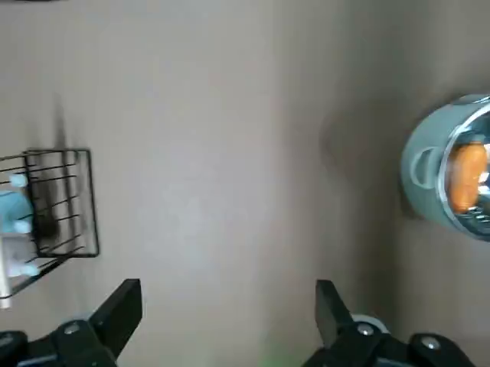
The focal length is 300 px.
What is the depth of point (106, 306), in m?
0.112
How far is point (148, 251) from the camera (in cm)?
64.1
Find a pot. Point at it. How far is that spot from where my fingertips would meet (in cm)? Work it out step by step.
Where the fingertips would meet: at (230, 284), depth ~ 15.6 cm
Pot: at (429, 180), depth ~ 49.1 cm
Ahead = object depth - fingertip depth = 49.1 - 15.6 = 33.5 cm
Right of the fingertips ~ 31.2 cm
Down from the fingertips ~ -6.2 cm
Distance = sqrt(ahead**2 + right**2 + down**2) = sqrt(33.5**2 + 31.2**2 + (-6.2)**2) = 46.2 cm
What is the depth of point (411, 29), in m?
0.556
